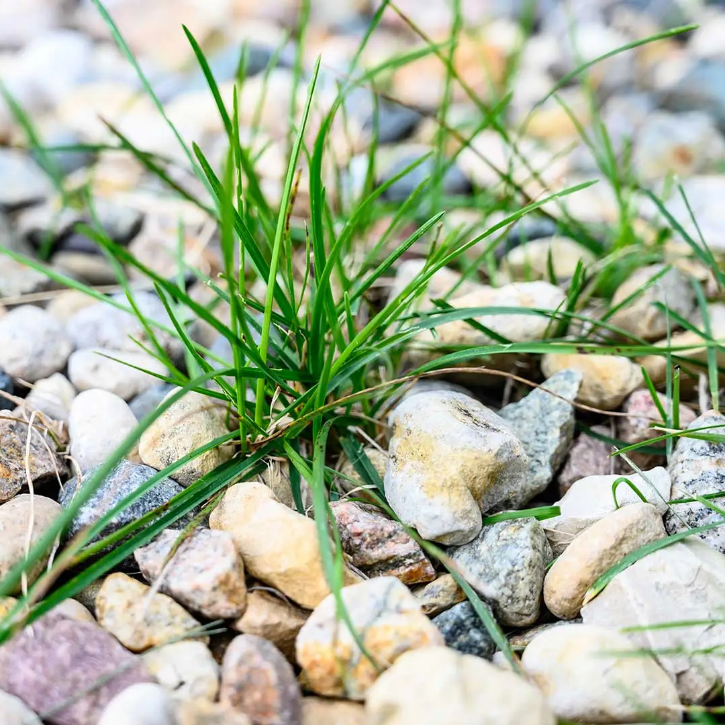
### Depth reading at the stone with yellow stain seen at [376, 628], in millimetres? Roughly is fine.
208

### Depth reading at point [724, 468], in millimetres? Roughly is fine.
242

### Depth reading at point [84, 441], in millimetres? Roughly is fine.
256

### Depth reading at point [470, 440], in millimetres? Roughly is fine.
234

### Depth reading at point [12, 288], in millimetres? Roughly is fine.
324

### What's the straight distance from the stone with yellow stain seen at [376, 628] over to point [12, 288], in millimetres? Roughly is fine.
162

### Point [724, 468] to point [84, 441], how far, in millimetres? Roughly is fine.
134

